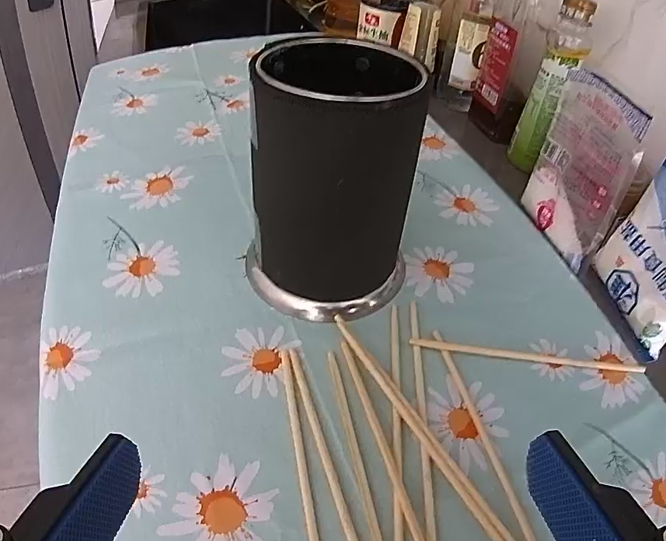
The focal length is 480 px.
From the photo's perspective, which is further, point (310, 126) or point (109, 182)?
point (109, 182)

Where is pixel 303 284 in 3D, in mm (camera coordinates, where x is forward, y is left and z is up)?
(324, 20, -10)

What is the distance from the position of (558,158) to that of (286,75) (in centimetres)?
25.4

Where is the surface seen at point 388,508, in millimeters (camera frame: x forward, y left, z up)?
(243, -31, -132)

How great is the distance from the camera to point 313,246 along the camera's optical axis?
298mm

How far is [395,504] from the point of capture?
0.243 m

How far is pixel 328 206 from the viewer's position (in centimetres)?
27.4

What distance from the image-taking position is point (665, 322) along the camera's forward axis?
0.312 m

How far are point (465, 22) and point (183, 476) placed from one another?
54.4 centimetres

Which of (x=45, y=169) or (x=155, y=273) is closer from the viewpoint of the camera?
(x=155, y=273)

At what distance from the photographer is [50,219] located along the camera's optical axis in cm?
137.6

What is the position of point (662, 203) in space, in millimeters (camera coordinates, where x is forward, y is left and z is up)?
(316, -262, 58)

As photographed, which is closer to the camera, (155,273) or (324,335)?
(324,335)

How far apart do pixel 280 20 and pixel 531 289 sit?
3.023 ft

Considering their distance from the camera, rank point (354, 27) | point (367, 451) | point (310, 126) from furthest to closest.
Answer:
point (354, 27) → point (367, 451) → point (310, 126)

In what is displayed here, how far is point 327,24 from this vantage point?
28.90 inches

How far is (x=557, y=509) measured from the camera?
8.8 centimetres

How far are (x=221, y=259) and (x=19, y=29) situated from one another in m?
1.111

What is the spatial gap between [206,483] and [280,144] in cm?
19.3

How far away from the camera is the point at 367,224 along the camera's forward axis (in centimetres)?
29.0

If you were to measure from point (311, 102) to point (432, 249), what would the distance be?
199 mm

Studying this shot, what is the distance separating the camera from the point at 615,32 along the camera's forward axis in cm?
38.1

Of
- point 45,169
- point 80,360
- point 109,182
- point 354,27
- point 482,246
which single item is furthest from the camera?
point 45,169
